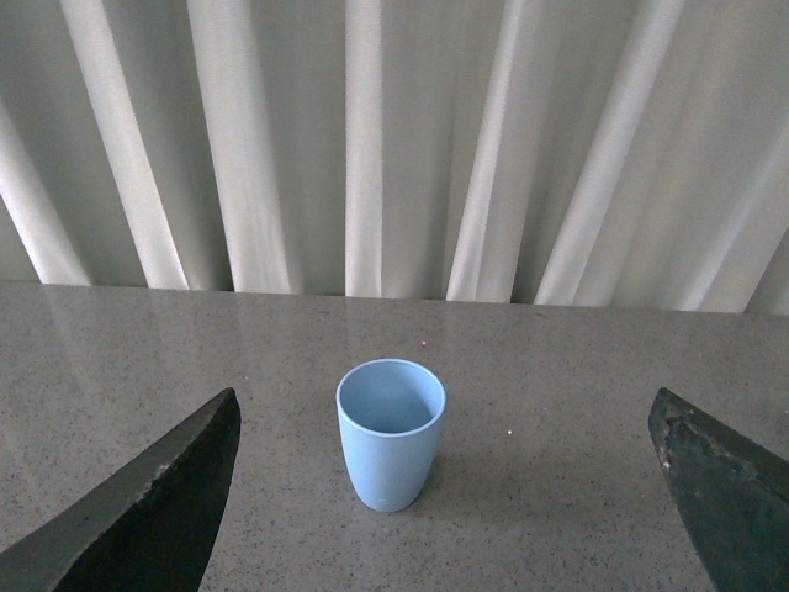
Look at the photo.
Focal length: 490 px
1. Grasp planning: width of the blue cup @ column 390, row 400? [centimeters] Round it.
7 centimeters
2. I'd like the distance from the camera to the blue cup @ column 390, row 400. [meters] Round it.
0.40 meters
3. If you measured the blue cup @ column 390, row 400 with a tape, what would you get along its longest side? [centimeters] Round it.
12 centimeters
